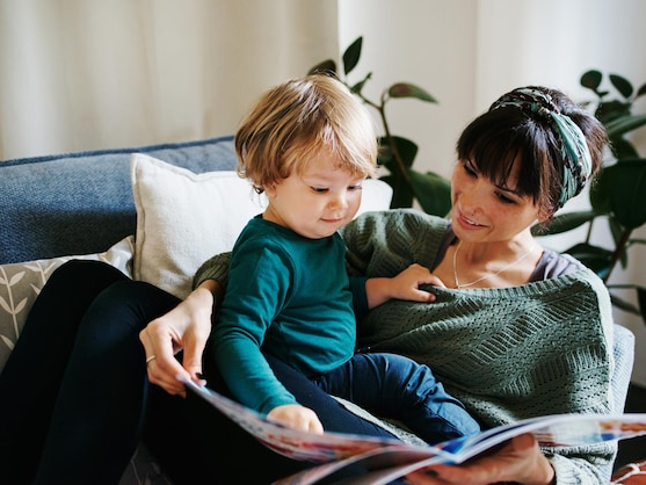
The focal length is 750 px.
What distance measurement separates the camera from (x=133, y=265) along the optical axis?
54.6 inches

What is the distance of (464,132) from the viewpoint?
4.00ft

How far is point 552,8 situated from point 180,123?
41.6 inches

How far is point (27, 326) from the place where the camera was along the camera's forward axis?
1170 mm

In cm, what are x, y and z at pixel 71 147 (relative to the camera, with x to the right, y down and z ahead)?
(-66, -25, 200)

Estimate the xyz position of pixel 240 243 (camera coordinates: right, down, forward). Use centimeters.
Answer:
(-13, 0, 116)

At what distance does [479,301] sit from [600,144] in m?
0.33

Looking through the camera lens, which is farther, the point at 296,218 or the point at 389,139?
the point at 389,139

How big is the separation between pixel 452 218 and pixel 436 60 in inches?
43.2

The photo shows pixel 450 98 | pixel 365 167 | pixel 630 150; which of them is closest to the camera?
pixel 365 167

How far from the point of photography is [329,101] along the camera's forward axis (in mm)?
1118

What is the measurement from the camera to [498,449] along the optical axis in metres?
0.91

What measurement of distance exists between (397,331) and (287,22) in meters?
1.17

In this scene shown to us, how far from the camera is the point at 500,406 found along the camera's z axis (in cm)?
120

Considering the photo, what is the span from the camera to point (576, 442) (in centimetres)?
95

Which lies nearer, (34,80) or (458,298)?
(458,298)

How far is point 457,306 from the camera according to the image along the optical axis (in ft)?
4.07

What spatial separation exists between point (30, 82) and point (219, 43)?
1.69 feet

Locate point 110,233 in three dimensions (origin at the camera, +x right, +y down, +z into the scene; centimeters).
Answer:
(-40, -2, 142)

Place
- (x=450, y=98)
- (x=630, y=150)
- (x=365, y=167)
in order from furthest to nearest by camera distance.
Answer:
(x=450, y=98), (x=630, y=150), (x=365, y=167)

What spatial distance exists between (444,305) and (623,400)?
0.33 metres

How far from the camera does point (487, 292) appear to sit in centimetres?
123

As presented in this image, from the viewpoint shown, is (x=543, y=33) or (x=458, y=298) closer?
(x=458, y=298)
